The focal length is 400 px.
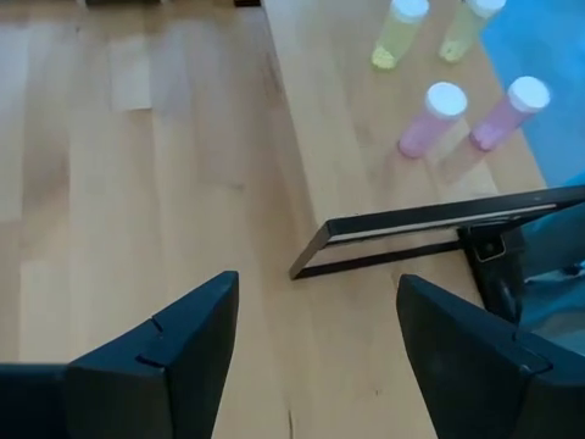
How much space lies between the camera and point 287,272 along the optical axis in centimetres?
42.1

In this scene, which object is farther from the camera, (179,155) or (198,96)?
(198,96)

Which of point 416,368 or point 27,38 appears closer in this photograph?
point 416,368

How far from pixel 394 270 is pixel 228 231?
187 millimetres

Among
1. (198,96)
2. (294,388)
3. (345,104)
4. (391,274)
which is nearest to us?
(345,104)

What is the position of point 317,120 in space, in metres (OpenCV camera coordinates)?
(0.020, -0.080, 0.319)

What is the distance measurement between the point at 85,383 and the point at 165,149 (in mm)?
447

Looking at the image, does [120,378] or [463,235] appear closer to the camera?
[120,378]

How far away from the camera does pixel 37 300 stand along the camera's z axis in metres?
0.38

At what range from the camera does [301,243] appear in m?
0.43

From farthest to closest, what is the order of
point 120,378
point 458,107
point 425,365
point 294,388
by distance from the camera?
point 294,388 → point 458,107 → point 425,365 → point 120,378

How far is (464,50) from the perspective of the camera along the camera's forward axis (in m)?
0.35

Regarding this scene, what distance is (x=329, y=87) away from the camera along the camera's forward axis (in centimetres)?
33.2

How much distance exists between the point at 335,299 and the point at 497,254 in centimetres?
17.2

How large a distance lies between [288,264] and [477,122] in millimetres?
225

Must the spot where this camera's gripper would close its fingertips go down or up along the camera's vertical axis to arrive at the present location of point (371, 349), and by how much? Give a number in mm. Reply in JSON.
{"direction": "down", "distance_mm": 113}

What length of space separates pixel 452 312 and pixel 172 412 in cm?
5.5

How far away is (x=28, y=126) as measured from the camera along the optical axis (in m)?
0.44

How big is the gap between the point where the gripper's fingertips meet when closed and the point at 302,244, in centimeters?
32.5

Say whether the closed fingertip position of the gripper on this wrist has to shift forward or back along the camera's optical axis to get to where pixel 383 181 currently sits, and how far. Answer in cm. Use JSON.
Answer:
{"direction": "forward", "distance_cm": 19.7}

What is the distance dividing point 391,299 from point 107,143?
36.4 cm

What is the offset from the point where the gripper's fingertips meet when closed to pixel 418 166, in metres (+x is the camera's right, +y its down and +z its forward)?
(0.092, -0.062, 0.206)

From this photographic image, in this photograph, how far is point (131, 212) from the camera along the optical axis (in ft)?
1.38

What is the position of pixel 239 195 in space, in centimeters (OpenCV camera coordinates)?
(-6.0, -2.7, 44.5)

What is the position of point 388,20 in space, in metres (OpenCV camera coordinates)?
(0.073, -0.153, 0.303)

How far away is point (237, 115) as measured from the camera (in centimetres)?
48.4

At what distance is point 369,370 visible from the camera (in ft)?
1.29
